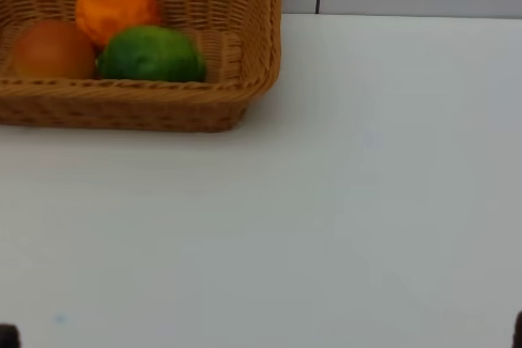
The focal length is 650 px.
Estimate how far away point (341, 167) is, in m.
0.530
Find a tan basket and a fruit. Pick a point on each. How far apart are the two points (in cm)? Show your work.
Tan basket: pixel (226, 4), depth ≈ 63.6 cm
Fruit: pixel (142, 53), depth ≈ 51.6 cm
Gap across the image ≈ 9.4 cm
Depth gap = 63.6 - 51.6 = 12.0 cm
Straight-line distance = √(gap across the image² + depth gap²) = √(9.4² + 12.0²) = 15.2 cm
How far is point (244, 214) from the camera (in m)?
0.496
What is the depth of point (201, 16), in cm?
64.4
